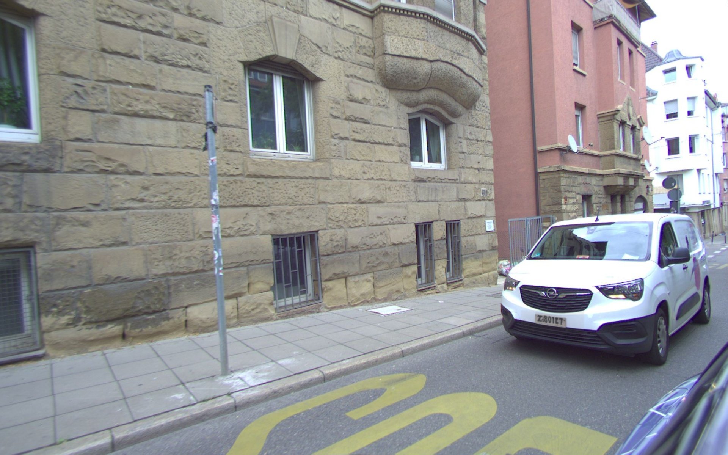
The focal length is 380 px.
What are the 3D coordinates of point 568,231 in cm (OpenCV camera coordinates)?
(369, 15, 663)

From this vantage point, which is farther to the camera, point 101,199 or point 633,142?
point 633,142

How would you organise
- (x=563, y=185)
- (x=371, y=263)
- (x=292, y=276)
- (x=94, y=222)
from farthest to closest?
(x=563, y=185) > (x=371, y=263) > (x=292, y=276) > (x=94, y=222)

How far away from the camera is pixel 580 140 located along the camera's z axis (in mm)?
16567

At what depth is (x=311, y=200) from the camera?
22.8 ft

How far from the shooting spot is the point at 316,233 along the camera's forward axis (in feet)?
23.2

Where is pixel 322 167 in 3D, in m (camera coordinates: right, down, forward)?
(-0.70, -1.00, 7.08)

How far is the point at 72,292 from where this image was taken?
182 inches

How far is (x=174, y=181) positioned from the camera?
5.41m

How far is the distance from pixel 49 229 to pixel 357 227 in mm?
4813

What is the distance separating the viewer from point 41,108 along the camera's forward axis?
4609 millimetres

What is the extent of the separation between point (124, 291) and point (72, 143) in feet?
6.21

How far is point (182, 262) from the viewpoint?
544 centimetres

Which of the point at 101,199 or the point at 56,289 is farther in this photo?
the point at 101,199

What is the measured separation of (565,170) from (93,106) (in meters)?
14.7

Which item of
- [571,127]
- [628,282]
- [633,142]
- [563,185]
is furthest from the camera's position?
[633,142]

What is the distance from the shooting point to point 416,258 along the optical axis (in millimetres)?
8687

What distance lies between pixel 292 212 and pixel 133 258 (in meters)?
2.53

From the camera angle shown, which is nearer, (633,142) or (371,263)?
(371,263)

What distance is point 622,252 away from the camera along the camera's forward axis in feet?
16.7

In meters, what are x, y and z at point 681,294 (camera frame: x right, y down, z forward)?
(4.19, 0.89, 4.89)

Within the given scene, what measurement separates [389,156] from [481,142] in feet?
12.5

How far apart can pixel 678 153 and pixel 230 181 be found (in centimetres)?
4129
